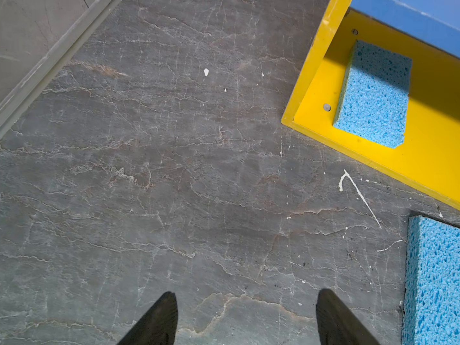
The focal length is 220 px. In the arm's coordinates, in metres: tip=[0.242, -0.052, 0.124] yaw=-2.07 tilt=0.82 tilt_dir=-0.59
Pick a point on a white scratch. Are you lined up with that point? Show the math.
White scratch: at (345, 174)
Where the gripper would land if lowered vertically: (233, 286)
Offset right in the picture ≈ 0.126 m
Offset up in the picture ≈ 0.109 m
Picture right, in the arm's axes = (cos(yaw), sin(yaw)) = (cos(-2.07), sin(-2.07)) = (-0.479, -0.878)
Picture up, in the arm's axes = (-sin(yaw), cos(yaw)) = (0.878, -0.479)
Move = offset right · picture right + offset up · picture up = 0.126 · (-0.479, -0.878) + 0.109 · (0.878, -0.479) = (0.035, -0.163) m
New position = tip + move = (0.242, -0.052) + (0.035, -0.163) = (0.277, -0.215) m
Length of the move = √(0.035² + (-0.163)²) = 0.167 m
Lined up (within 0.02 m)? 0.167 ≥ 0.02, so no
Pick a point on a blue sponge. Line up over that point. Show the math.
Blue sponge: at (448, 310)
Where the gripper would land if lowered vertically: (233, 286)
Offset right in the picture ≈ 0.200 m
Offset up in the picture ≈ -0.021 m
Picture right, in the arm's axes = (cos(yaw), sin(yaw)) = (cos(-2.07), sin(-2.07)) = (-0.479, -0.878)
Picture up, in the arm's axes = (-sin(yaw), cos(yaw)) = (0.878, -0.479)
Move = offset right · picture right + offset up · picture up = 0.200 · (-0.479, -0.878) + (-0.021) · (0.878, -0.479) = (-0.114, -0.166) m
New position = tip + move = (0.242, -0.052) + (-0.114, -0.166) = (0.128, -0.218) m
Length of the move = √((-0.114)² + (-0.166)²) = 0.201 m
Lined up before the move (within 0.02 m)? 0.201 ≥ 0.02, so no
